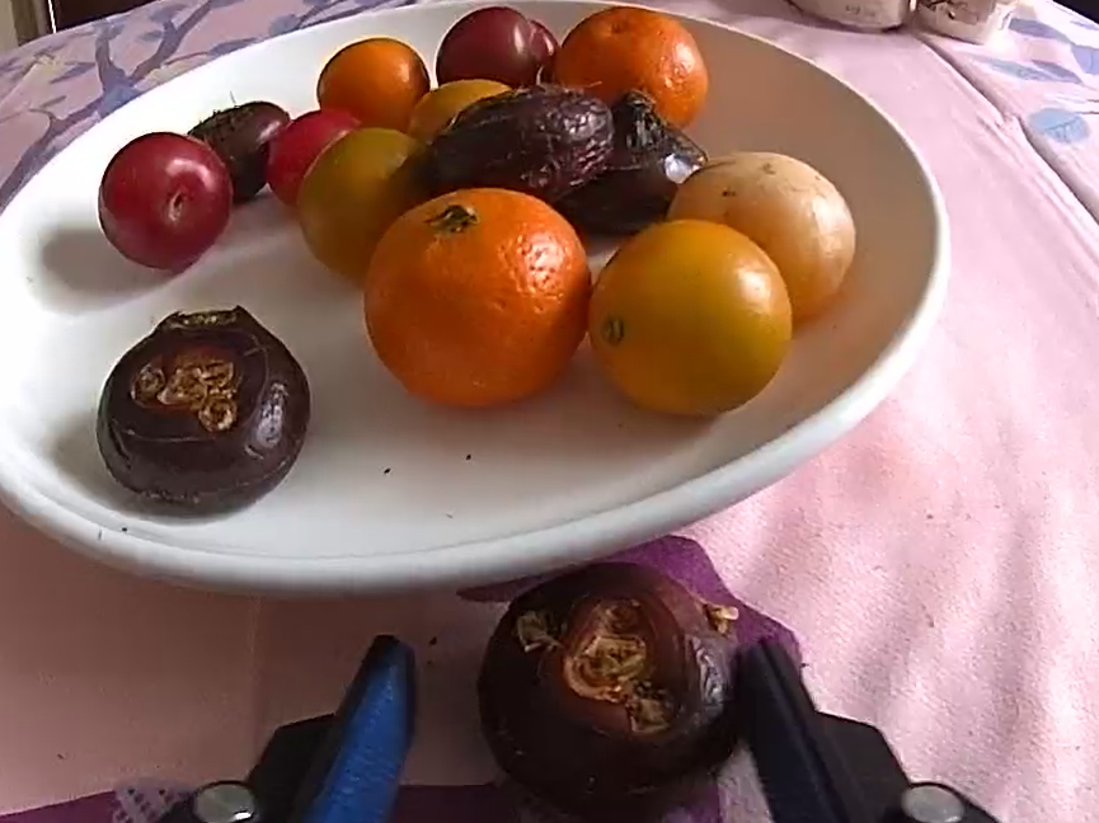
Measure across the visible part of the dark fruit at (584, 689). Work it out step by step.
Real size ≈ 3.7 cm
Endpoints: (478, 687), (729, 692)
Apparent size = √((729 - 478)² + (692 - 687)²) = 251 px
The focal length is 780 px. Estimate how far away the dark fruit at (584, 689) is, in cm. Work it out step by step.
Depth = focal length × real size / apparent size = 780 × 3.7 / 251 = 11.5 cm
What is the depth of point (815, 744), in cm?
8.7
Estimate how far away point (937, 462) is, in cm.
15.7
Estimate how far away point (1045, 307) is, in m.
0.190
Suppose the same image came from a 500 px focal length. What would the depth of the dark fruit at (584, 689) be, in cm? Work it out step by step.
Depth = focal length × real size / apparent size = 500 × 3.7 / 251 = 7.4 cm
